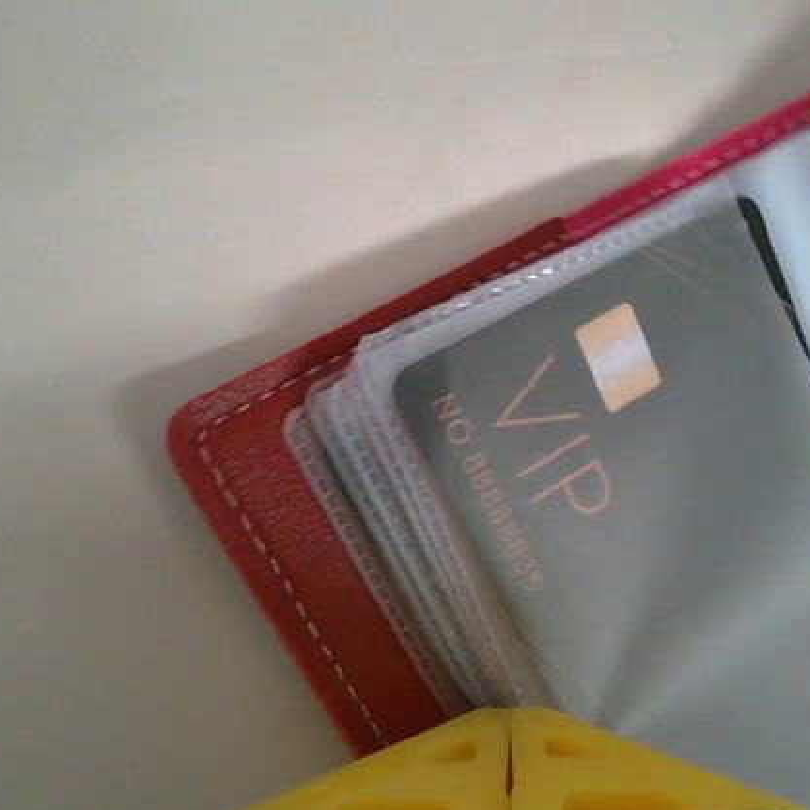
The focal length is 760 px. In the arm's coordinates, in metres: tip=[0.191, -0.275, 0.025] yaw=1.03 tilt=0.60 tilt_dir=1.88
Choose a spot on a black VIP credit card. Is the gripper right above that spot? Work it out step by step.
Black VIP credit card: at (619, 439)
Spot straight below the gripper: (477, 718)
Offset right in the picture ≈ 0.011 m
Offset up in the picture ≈ 0.037 m
Picture right, in the arm's axes = (cos(yaw), sin(yaw)) = (cos(1.03), sin(1.03)) = (0.515, 0.857)
Picture up, in the arm's axes = (-sin(yaw), cos(yaw)) = (-0.857, 0.515)
Move = offset right × picture right + offset up × picture up = 0.011 × (0.515, 0.857) + 0.037 × (-0.857, 0.515) = (-0.026, 0.028) m
Goal = tip + move = (0.191, -0.275) + (-0.026, 0.028) = (0.165, -0.247) m
Length of the move = √((-0.026)² + 0.028²) = 0.038 m
Lined up (within 0.02 m)? 0.038 ≥ 0.02, so no
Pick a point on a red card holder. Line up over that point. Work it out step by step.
Red card holder: at (236, 464)
Spot straight below the gripper: (477, 718)
Offset right in the picture ≈ -0.031 m
Offset up in the picture ≈ 0.035 m
Picture right, in the arm's axes = (cos(yaw), sin(yaw)) = (cos(1.03), sin(1.03)) = (0.515, 0.857)
Picture up, in the arm's axes = (-sin(yaw), cos(yaw)) = (-0.857, 0.515)
Move = offset right × picture right + offset up × picture up = -0.031 × (0.515, 0.857) + 0.035 × (-0.857, 0.515) = (-0.046, -0.009) m
Goal = tip + move = (0.191, -0.275) + (-0.046, -0.009) = (0.145, -0.284) m
Length of the move = √((-0.046)² + (-0.009)²) = 0.047 m
Lined up before the move (within 0.02 m)? 0.047 ≥ 0.02, so no
